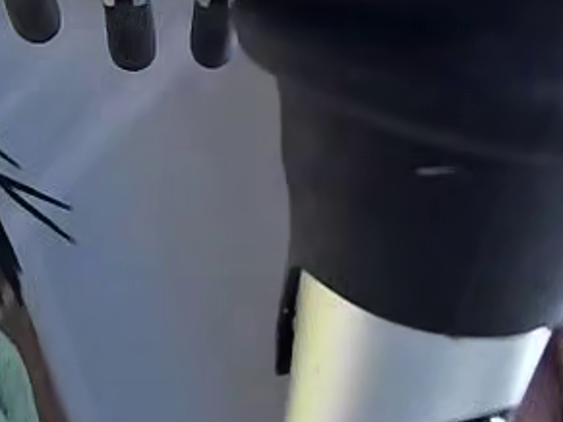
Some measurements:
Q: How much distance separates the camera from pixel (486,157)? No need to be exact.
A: 6 centimeters
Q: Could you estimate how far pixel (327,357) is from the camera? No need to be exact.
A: 8 centimeters
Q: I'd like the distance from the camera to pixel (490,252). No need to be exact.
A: 7 centimeters
